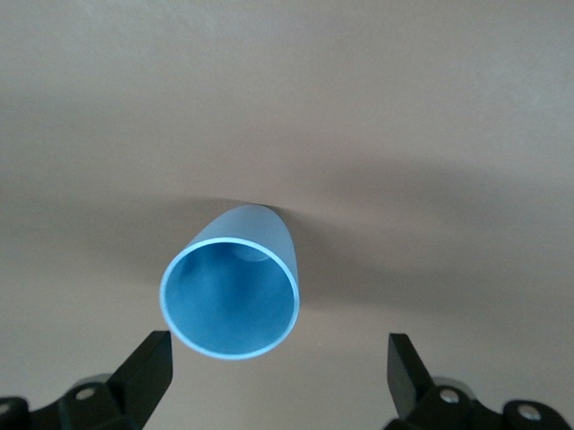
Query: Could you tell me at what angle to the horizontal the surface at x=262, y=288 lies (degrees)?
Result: 82
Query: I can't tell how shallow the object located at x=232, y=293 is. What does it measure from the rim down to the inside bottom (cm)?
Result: 10
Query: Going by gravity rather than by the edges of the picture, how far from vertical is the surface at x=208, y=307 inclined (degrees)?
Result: 7
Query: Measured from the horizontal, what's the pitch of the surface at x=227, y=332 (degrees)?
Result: 86
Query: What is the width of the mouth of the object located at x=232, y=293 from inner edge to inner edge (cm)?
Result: 7
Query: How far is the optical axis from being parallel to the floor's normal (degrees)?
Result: 19
